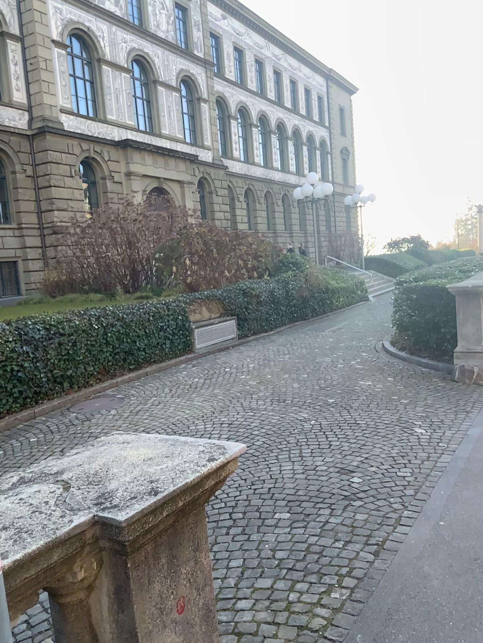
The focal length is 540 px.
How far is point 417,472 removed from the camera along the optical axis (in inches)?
164

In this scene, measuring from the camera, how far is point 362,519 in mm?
3455

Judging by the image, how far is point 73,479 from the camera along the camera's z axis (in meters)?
1.33

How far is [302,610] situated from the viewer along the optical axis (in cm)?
254

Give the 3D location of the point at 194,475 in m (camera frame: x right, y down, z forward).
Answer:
(-0.12, 0.41, 1.38)

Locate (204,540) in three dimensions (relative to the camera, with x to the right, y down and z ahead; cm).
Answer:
(-11, 65, 155)

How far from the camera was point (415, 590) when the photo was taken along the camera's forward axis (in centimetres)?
265

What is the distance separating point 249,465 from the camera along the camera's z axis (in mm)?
4742

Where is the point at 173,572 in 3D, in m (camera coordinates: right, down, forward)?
(-0.18, 0.69, 1.43)

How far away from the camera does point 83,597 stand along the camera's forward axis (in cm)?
132

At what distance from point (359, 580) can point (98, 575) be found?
6.26 feet

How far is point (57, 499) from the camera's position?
1.22 metres

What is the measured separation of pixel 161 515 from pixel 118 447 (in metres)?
0.32

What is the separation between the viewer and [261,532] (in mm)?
3434
